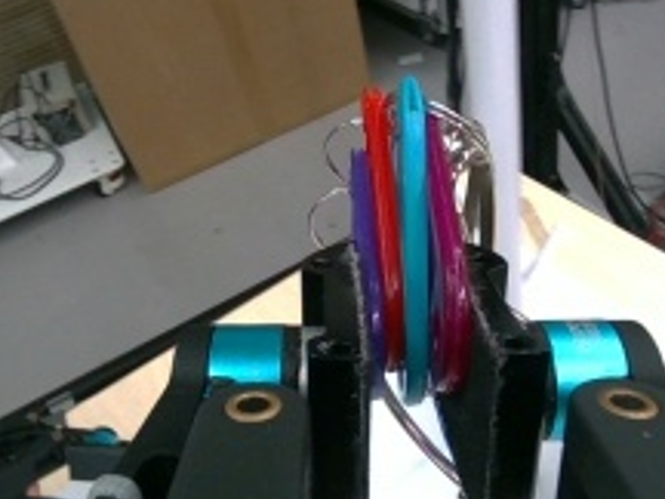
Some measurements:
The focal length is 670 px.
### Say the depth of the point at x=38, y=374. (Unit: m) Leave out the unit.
1.436

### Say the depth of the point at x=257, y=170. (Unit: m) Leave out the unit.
1.852

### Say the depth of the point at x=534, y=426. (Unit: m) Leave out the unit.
0.081

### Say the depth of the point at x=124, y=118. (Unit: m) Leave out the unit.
1.754

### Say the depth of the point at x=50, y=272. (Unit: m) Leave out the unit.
1.695

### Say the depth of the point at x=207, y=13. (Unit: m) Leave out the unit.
1.704

